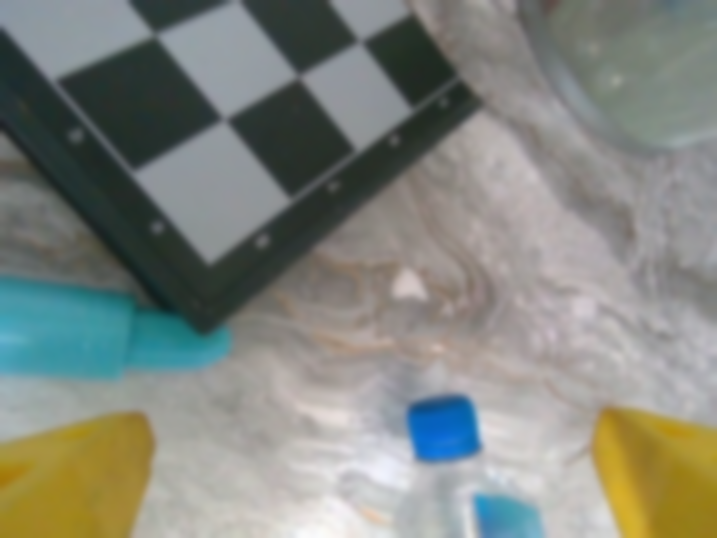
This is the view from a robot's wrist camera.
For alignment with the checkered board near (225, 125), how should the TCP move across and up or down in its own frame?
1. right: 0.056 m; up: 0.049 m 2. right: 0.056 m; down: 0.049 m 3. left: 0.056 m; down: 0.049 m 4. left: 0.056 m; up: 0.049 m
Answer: 4
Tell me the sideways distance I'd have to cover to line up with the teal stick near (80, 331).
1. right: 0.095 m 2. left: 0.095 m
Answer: 2
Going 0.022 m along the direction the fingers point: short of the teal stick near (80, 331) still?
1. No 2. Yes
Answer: 2
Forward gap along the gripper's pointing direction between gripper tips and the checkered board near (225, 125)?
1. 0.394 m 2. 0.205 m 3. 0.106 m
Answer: 3
